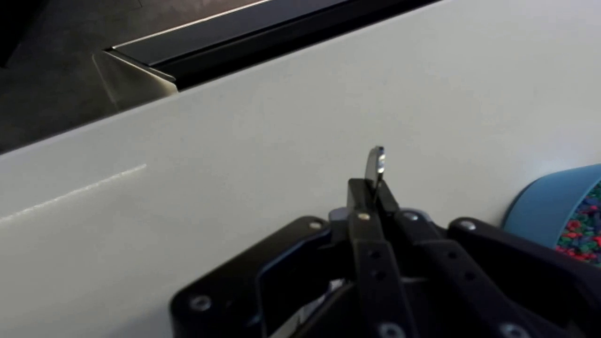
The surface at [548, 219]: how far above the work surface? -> Approx. 0.052 m.
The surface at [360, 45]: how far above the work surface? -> Approx. 0.000 m.
